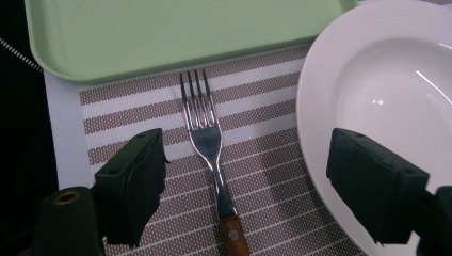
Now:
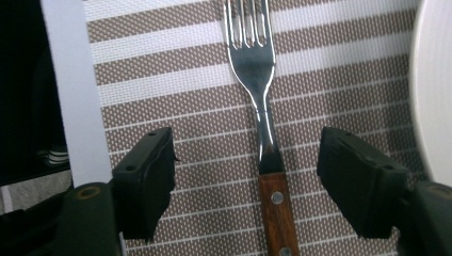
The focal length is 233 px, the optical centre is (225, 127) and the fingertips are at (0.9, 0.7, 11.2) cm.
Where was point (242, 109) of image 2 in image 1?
[202, 172]
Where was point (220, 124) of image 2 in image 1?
[187, 184]
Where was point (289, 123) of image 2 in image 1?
[237, 178]
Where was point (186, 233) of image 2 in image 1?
out of view
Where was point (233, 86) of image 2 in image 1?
[195, 156]
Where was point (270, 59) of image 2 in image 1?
[218, 135]
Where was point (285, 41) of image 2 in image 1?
[227, 122]
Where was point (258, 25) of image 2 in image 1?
[208, 113]
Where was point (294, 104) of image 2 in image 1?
[239, 164]
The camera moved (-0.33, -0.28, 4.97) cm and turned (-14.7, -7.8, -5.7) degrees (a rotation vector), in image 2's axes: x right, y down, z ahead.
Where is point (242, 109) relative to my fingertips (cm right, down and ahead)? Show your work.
Same point in image 1: (202, 172)
Lens distortion: small
With the camera's turn undone = (202, 172) rotated by (14.7, 7.8, 5.7) degrees = (233, 111)
Disparity in x = 233 − 242 = -9 px, too small to triangulate
Estimated depth ≈ 12.2 cm
Right of the camera = (x − centre x) × depth ÷ focal length = (242 − 225) × 12.2 ÷ 233 = 0.9 cm
Down from the camera = (y − centre y) × depth ÷ focal length = (109 − 127) × 12.2 ÷ 233 = -0.9 cm
Offset = (right, down, depth) − fingertips = (0.9, -0.9, 12.2) − (0.9, 0.7, 11.2) = (0.0, -1.6, 1.0) cm
Between the fingers? maybe
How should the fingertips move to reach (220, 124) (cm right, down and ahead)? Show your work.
Same point in image 1: (187, 184)
Lens distortion: small
With the camera's turn undone = (187, 184) rotated by (14.7, 7.8, 5.7) degrees = (217, 120)
Disparity in y = 120 − 124 = -4 px, too small to triangulate
Estimated depth ≈ 12.2 cm
Right of the camera = (x − centre x) × depth ÷ focal length = (220 − 225) × 12.2 ÷ 233 = -0.3 cm
Down from the camera = (y − centre y) × depth ÷ focal length = (124 − 127) × 12.2 ÷ 233 = -0.2 cm
Offset = (right, down, depth) − fingertips = (-0.3, -0.2, 12.2) − (0.9, 0.7, 11.2) = (-1.2, -0.9, 1.0) cm
Between the fingers? maybe
